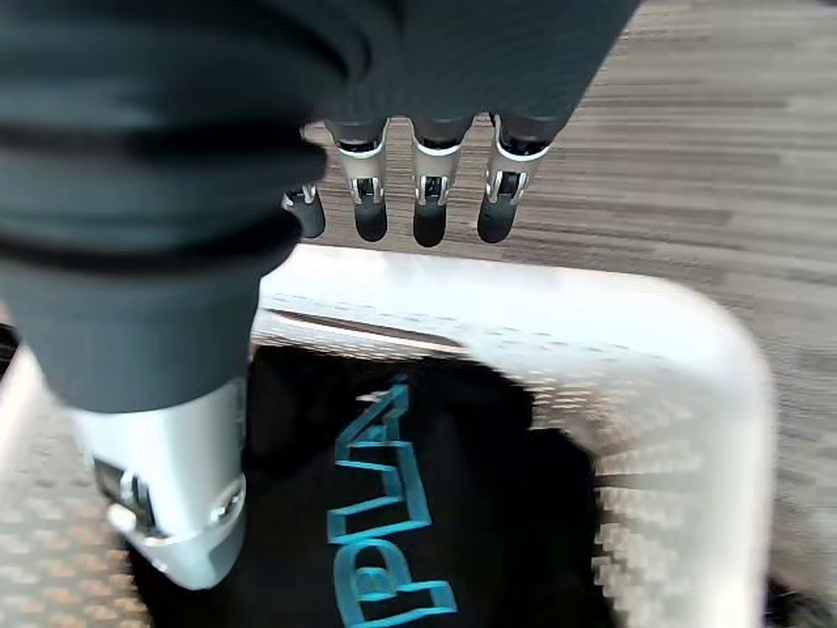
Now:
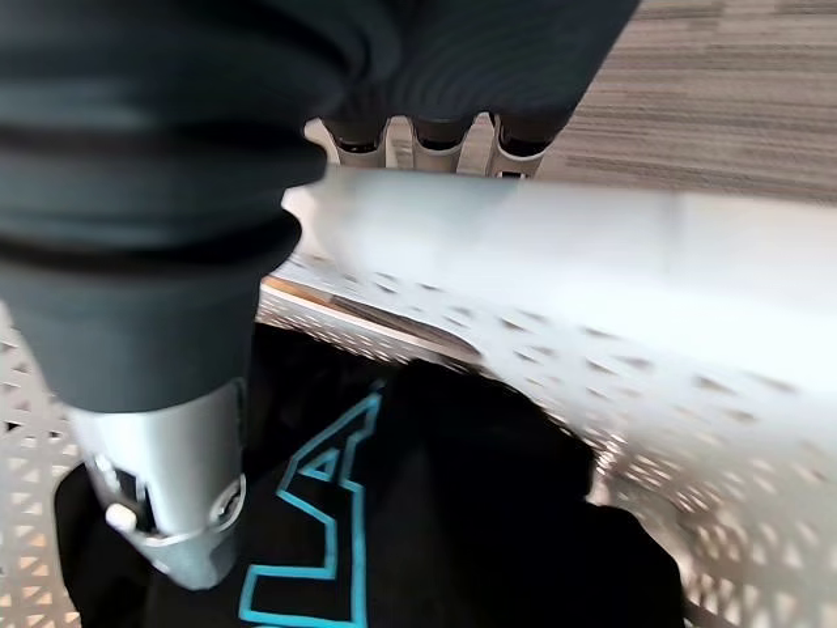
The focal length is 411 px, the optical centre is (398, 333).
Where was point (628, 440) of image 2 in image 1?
[553, 383]
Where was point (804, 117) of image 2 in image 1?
[649, 103]
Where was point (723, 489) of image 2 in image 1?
[614, 400]
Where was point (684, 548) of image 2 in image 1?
[598, 446]
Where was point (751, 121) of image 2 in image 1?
[609, 110]
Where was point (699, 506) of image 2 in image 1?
[600, 416]
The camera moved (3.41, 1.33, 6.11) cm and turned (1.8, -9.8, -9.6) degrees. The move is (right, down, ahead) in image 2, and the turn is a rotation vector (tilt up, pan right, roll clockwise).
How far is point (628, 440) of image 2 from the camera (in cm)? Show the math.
Same point in image 1: (553, 383)
Lens distortion: small
With the camera's turn undone = (553, 383) rotated by (-1.8, 9.8, 9.6) degrees = (628, 435)
Disparity in y = 435 − 440 = -5 px, too small to triangulate
Estimated depth ≈ 13.2 cm
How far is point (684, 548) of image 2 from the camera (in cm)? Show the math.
Same point in image 1: (598, 446)
Lens distortion: small
With the camera's turn undone = (598, 446) rotated by (-1.8, 9.8, 9.6) degrees = (670, 514)
Disparity in y = 514 − 548 = -34 px
Pixels from centre = 514 − 333 = 181 px
Depth = (focal length × move down − pixels from centre × move ahead) ÷ disparity = (411 × 1.33 − 181 × 6.11) ÷ (-34) = (546.63 − 1105.91) ÷ (-34) = -559.28 ÷ (-34) = 16.4 cm
